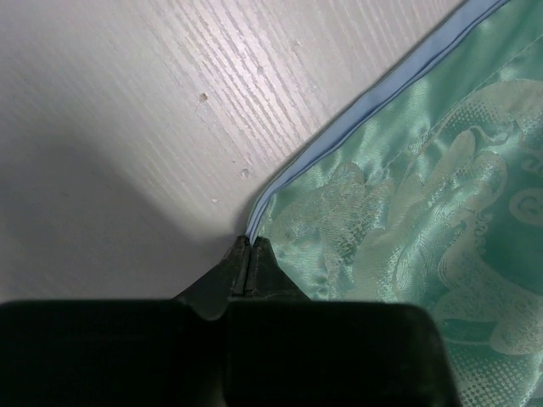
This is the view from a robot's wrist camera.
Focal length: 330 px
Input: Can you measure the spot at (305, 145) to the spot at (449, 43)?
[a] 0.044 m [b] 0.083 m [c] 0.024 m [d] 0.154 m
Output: [b]
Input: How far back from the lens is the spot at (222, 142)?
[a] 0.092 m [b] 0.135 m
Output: [b]
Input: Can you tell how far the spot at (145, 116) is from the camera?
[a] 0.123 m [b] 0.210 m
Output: [a]
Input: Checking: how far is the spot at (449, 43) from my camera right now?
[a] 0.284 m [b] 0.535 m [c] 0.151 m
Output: [c]
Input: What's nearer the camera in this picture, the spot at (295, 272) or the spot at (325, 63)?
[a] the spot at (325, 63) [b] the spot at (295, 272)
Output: [a]
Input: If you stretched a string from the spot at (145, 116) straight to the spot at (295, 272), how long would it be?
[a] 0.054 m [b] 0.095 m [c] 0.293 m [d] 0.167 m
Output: [b]
